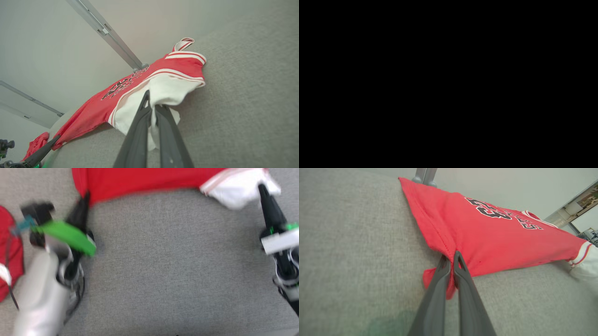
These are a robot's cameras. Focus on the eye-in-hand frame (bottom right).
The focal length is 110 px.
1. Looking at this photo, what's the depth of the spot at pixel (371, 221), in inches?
4.3
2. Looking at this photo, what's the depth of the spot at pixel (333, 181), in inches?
4.7
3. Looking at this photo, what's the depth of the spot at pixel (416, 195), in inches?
6.1
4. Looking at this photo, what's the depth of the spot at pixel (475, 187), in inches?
21.1
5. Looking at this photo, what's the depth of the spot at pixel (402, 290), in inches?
3.4
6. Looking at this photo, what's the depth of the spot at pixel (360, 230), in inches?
3.9
